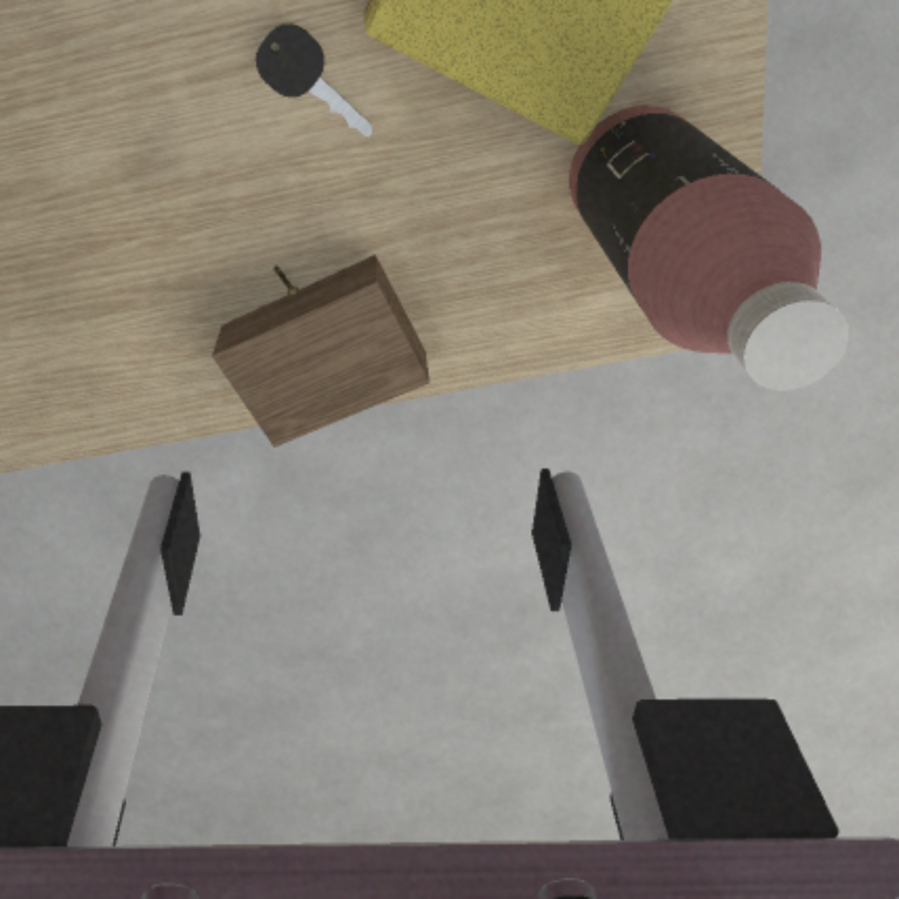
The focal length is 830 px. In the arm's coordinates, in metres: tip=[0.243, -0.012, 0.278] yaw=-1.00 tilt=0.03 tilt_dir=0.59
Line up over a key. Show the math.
Key: pixel (301, 72)
Where the gripper would land: (363, 97)
Offset right in the image ≈ -0.027 m
Offset up in the image ≈ 0.011 m
Image right, in the arm's axes = (cos(yaw), sin(yaw)) = (cos(-1.00), sin(-1.00)) = (0.540, -0.841)
Image up, in the arm's axes = (-sin(yaw), cos(yaw)) = (0.841, 0.540)
Move = offset right * image right + offset up * image up = -0.027 * (0.540, -0.841) + 0.011 * (0.841, 0.540) = (-0.005, 0.029) m
New position = tip + move = (0.243, -0.012) + (-0.005, 0.029) = (0.238, 0.017) m
Length of the move = sqrt((-0.005)^2 + 0.029^2) = 0.029 m
Lined up to begin with (within 0.02 m)? 0.029 >= 0.02, so no
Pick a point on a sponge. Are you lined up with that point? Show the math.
Sponge: pixel (517, 5)
Where the gripper would land: (363, 97)
Offset right in the image ≈ 0.059 m
Offset up in the image ≈ 0.042 m
Image right, in the arm's axes = (cos(yaw), sin(yaw)) = (cos(-1.00), sin(-1.00)) = (0.540, -0.841)
Image up, in the arm's axes = (-sin(yaw), cos(yaw)) = (0.841, 0.540)
Move = offset right * image right + offset up * image up = 0.059 * (0.540, -0.841) + 0.042 * (0.841, 0.540) = (0.067, -0.027) m
New position = tip + move = (0.243, -0.012) + (0.067, -0.027) = (0.310, -0.039) m
Length of the move = sqrt(0.067^2 + (-0.027)^2) = 0.072 m
Lined up (within 0.02 m)? 0.072 >= 0.02, so no
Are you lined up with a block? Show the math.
Block: pixel (322, 353)
Where the gripper would land: (363, 97)
Offset right in the image ≈ -0.021 m
Offset up in the image ≈ -0.112 m
Image right, in the arm's axes = (cos(yaw), sin(yaw)) = (cos(-1.00), sin(-1.00)) = (0.540, -0.841)
Image up, in the arm's axes = (-sin(yaw), cos(yaw)) = (0.841, 0.540)
Move = offset right * image right + offset up * image up = -0.021 * (0.540, -0.841) + (-0.112) * (0.841, 0.540) = (-0.106, -0.043) m
New position = tip + move = (0.243, -0.012) + (-0.106, -0.043) = (0.137, -0.055) m
Length of the move = sqrt((-0.106)^2 + (-0.043)^2) = 0.114 m
Lined up (within 0.02 m)? 0.114 >= 0.02, so no
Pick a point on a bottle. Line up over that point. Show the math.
Bottle: pixel (708, 246)
Where the gripper would land: (363, 97)
Offset right in the image ≈ 0.110 m
Offset up in the image ≈ -0.017 m
Image right, in the arm's axes = (cos(yaw), sin(yaw)) = (cos(-1.00), sin(-1.00)) = (0.540, -0.841)
Image up, in the arm's axes = (-sin(yaw), cos(yaw)) = (0.841, 0.540)
Move = offset right * image right + offset up * image up = 0.110 * (0.540, -0.841) + (-0.017) * (0.841, 0.540) = (0.045, -0.102) m
New position = tip + move = (0.243, -0.012) + (0.045, -0.102) = (0.288, -0.114) m
Length of the move = sqrt(0.045^2 + (-0.102)^2) = 0.111 m
Lined up to begin with (within 0.02 m)? 0.111 >= 0.02, so no
